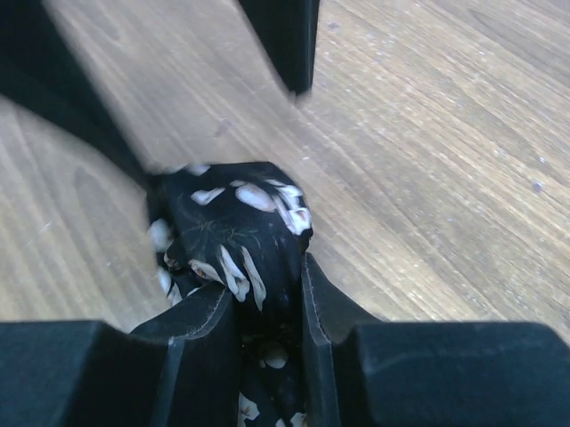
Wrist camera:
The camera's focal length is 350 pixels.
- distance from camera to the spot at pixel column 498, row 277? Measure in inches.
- about 6.4 in
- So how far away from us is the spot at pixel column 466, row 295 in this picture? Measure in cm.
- about 16.0 cm
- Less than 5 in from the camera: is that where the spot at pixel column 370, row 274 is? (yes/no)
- no
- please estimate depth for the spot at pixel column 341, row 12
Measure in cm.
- about 25.5 cm
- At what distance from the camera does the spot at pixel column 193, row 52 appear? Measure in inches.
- about 9.3 in
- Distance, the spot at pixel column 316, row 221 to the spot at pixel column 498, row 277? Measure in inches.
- about 3.5 in
